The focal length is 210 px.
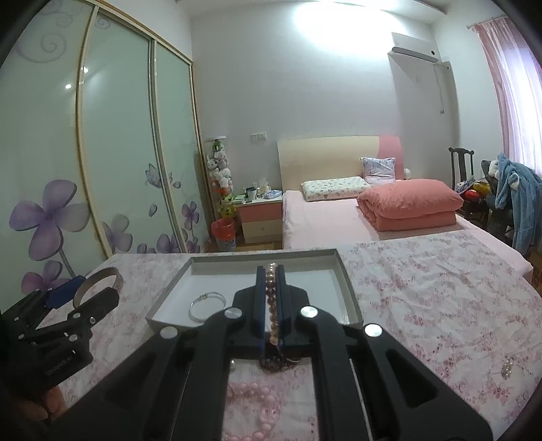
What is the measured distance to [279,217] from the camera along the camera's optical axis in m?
2.106

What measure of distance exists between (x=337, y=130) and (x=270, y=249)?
1.500m

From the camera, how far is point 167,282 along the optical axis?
422 mm

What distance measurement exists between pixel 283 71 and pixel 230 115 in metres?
0.803

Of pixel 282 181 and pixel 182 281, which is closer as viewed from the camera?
pixel 182 281

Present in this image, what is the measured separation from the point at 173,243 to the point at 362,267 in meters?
1.605

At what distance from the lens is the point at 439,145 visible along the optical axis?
198.2cm

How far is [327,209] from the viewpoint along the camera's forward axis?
162.5 centimetres

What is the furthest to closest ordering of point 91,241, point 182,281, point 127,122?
point 127,122 > point 91,241 > point 182,281

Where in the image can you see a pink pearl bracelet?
(271, 305)

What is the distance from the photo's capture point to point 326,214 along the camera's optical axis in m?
1.551

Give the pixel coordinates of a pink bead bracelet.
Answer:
(257, 407)

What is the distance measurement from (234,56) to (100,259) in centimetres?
244.2

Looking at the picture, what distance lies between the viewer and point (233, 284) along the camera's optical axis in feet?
1.299

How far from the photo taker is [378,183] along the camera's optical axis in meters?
1.874

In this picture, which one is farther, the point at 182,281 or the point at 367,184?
the point at 367,184

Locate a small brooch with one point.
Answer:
(506, 370)

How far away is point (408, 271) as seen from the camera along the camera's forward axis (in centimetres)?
34.1

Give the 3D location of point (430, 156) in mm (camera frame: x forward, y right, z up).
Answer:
(2048, 2111, 857)

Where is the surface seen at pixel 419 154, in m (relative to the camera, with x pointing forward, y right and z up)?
(2.064, 1.916, 0.854)
